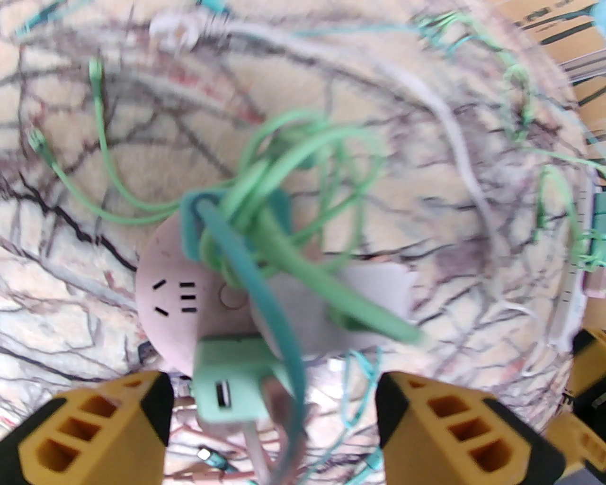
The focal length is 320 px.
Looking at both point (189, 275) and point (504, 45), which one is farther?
point (504, 45)

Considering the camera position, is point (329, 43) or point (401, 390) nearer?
point (401, 390)

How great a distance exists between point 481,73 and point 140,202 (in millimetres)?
338

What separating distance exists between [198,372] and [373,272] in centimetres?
7.4

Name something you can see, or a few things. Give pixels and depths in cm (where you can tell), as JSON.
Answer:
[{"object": "teal cable", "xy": [265, 303]}, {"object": "pink socket", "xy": [165, 294], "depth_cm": 14.6}, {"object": "green plug", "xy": [227, 386], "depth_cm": 10.8}]

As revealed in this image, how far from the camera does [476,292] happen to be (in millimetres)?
235

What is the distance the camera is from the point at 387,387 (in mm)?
83

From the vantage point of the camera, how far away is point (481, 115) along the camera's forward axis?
238mm

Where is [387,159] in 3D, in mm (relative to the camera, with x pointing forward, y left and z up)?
(209, -78, 52)

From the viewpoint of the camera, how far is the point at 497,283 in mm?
243

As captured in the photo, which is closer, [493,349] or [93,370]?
[93,370]

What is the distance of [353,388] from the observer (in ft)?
0.674

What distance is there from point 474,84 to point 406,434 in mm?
312

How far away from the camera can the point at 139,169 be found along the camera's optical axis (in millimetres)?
170

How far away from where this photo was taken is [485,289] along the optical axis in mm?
238

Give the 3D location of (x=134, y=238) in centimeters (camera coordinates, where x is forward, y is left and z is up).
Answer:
(17.0, 8.3, -0.2)

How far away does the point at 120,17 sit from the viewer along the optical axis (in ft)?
0.529

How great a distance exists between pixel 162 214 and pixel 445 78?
25.9cm
